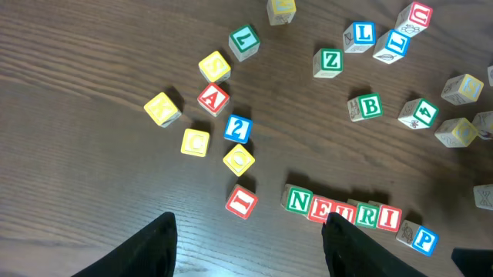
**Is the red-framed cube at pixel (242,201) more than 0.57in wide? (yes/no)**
yes

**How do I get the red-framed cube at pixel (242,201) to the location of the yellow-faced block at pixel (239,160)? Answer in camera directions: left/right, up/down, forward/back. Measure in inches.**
0.1 left; 1.9 up; 0.1 forward

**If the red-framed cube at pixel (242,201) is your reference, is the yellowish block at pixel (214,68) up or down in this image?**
up

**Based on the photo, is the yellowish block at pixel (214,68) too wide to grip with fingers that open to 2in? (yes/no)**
no

